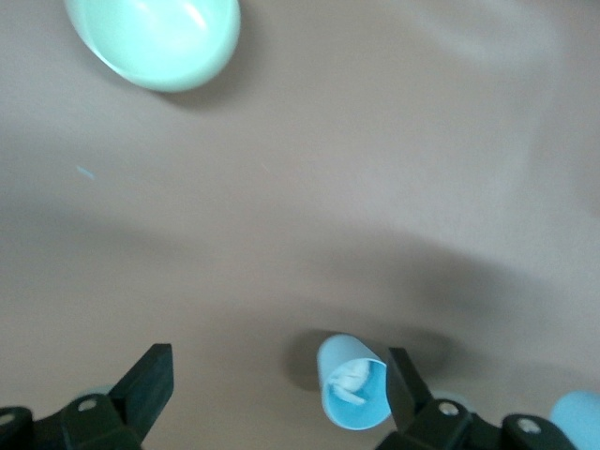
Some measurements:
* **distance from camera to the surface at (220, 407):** 42 centimetres
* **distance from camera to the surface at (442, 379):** 46 centimetres
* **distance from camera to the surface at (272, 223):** 40 centimetres
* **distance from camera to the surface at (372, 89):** 40 centimetres
